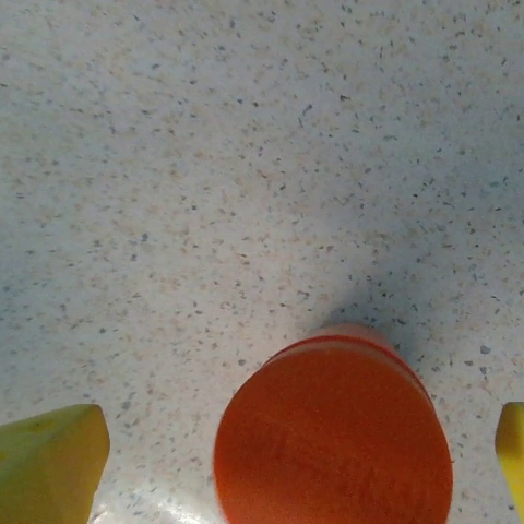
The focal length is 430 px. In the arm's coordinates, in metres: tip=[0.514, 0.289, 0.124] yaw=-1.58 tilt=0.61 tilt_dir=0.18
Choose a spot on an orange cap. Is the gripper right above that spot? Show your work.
Orange cap: pixel (330, 439)
Spot straight below the gripper: (300, 425)
Offset right in the picture ≈ 0.007 m
Offset up in the picture ≈ -0.001 m
Picture right, in the arm's axes = (cos(yaw), sin(yaw)) = (cos(-1.58), sin(-1.58)) = (-0.009, -1.000)
Picture up, in the arm's axes = (-sin(yaw), cos(yaw)) = (1.000, -0.009)
Move = offset right × picture right + offset up × picture up = 0.007 × (-0.009, -1.000) + (-0.001) × (1.000, -0.009) = (-0.001, -0.007) m
Target = tip + move = (0.514, 0.289) + (-0.001, -0.007) = (0.513, 0.282) m
Length of the move = √((-0.001)² + (-0.007)²) = 0.007 m
Lined up (within 0.02 m)? 0.007 < 0.02, so yes
